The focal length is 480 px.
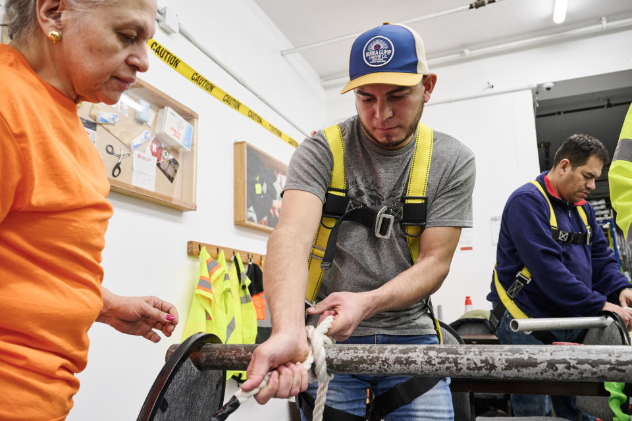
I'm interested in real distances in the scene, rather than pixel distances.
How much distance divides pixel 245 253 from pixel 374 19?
279 cm

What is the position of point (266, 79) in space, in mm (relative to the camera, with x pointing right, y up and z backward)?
(-482, 1275, -4645)

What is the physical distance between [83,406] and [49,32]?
199 cm

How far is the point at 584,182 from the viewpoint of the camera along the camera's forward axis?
2670 millimetres

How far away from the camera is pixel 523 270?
258 centimetres

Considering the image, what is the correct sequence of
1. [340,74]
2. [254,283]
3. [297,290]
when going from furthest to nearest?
[340,74]
[254,283]
[297,290]

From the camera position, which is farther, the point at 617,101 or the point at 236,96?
the point at 617,101

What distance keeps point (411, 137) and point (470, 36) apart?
442cm

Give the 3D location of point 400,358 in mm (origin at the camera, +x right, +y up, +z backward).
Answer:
(160, -281, -905)

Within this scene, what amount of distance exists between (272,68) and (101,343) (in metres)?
3.23

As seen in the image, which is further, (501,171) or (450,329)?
(501,171)

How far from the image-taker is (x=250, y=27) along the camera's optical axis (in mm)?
4426

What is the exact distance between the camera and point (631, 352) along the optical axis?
837 mm

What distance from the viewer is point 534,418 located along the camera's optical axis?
82.4 inches

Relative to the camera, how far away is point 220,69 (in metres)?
3.87

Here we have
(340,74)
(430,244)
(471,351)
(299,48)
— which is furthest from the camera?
(340,74)

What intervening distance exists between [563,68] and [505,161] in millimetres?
1161

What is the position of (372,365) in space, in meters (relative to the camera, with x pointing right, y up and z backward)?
(0.11, -0.30, -0.91)

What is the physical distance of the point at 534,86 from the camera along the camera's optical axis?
522cm

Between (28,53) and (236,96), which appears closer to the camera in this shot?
(28,53)

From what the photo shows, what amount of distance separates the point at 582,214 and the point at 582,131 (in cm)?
440

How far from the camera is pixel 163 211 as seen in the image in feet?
9.89

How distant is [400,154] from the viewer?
1.47 meters
